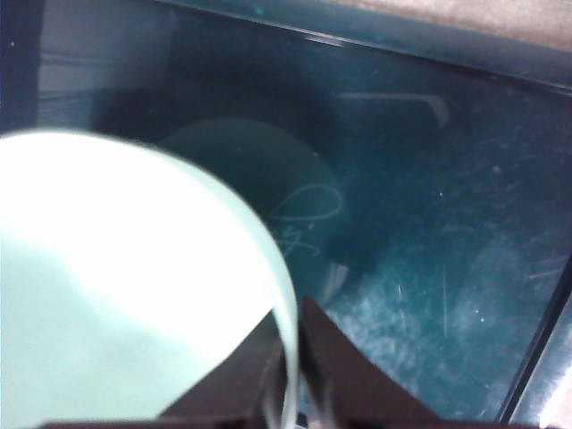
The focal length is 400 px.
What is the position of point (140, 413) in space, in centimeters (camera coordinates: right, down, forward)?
(-5.4, 7.1, 14.4)

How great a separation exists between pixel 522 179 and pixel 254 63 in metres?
0.094

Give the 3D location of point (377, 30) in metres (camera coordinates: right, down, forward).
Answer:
(0.026, -0.056, 0.124)

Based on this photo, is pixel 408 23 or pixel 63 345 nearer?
pixel 408 23

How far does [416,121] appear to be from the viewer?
13.0cm

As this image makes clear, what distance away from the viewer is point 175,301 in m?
0.153

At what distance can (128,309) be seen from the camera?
6.15 inches

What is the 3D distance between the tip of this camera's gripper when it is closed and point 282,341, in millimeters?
22

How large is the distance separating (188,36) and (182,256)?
78 mm

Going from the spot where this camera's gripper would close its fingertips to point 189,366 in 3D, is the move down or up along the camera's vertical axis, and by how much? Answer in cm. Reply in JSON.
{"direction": "down", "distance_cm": 2.7}

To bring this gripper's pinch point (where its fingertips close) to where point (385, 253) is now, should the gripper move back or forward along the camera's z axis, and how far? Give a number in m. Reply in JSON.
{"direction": "forward", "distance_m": 0.019}

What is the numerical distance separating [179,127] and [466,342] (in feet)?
0.423

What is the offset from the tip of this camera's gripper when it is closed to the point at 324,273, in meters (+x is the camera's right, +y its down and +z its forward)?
(0.011, -0.007, 0.026)

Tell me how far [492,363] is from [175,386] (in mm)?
113

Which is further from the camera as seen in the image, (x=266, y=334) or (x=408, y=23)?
(x=408, y=23)

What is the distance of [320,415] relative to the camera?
0.092 m

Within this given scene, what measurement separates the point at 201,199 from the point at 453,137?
0.085 meters

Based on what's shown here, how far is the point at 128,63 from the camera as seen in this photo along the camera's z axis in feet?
0.482

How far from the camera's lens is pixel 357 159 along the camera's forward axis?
0.137 meters

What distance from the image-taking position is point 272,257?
143mm

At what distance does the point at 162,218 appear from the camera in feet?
0.473

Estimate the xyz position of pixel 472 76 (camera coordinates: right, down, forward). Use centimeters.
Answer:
(5.4, -4.2, 12.3)

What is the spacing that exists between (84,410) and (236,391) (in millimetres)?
102

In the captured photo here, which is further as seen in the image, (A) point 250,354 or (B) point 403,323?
(B) point 403,323

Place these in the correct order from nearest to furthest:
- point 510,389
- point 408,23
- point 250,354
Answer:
point 250,354, point 408,23, point 510,389

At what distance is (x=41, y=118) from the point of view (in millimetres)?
160

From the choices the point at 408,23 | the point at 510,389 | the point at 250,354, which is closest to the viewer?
the point at 250,354
